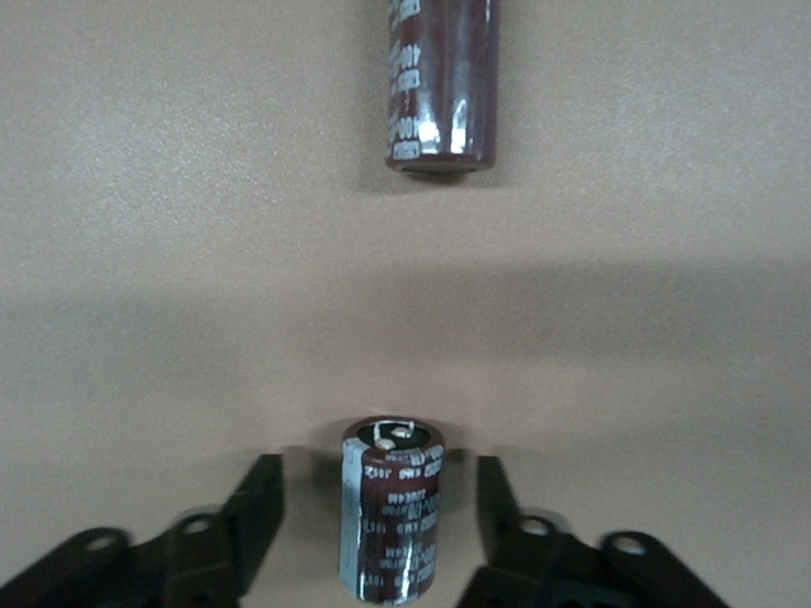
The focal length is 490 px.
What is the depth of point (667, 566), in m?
0.098
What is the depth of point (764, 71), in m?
0.143
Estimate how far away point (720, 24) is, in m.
0.141
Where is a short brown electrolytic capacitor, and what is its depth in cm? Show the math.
Position in the image: (392, 525)
Edge pixels: (341, 507), (437, 514)
Size in pixels = sqrt((437 - 341)^2 + (514 - 507)^2) = 96 px
True size: about 2.7 cm
Depth = focal length * true size / size in pixels = 490 * 2.7 / 96 = 13.8 cm
